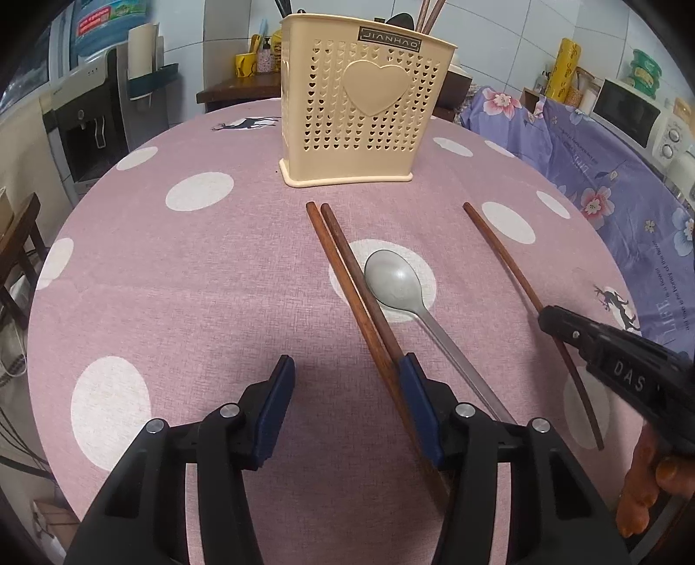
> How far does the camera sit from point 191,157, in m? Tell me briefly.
The z-distance from the camera to point 191,157 is 0.255 m.
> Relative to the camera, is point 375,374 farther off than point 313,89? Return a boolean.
false
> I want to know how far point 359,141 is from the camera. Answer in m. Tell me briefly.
From where the picture was taken, point 359,141 is about 0.207 m away.
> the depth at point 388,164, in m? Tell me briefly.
Point 388,164 appears at a camera distance of 0.238 m.
